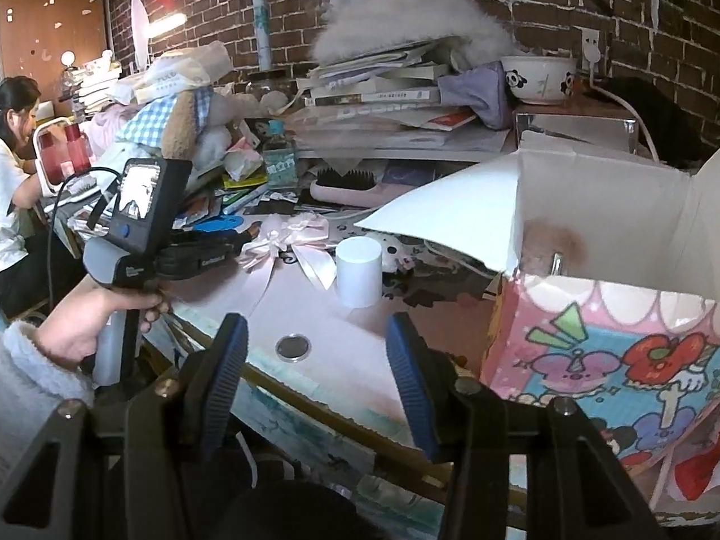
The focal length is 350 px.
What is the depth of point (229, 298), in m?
0.328
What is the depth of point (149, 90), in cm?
45.3
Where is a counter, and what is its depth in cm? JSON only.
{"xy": [318, 316], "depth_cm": 29.7}
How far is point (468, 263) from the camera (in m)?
0.337
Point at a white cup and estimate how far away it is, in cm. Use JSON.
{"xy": [358, 271], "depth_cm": 27.9}
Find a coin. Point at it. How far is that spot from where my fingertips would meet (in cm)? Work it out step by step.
Where the fingertips would meet: pixel (321, 325), depth ≈ 12.9 cm
Coin: pixel (292, 347), depth ≈ 26.6 cm
Ahead = object depth - fingertip depth = 26.6 - 12.9 = 13.7 cm
Right of the fingertips ≈ -2.2 cm
Down from the fingertips ≈ 5.7 cm
Distance = sqrt(ahead^2 + right^2 + down^2) = sqrt(13.7^2 + (-2.2)^2 + 5.7^2) = 15.0 cm
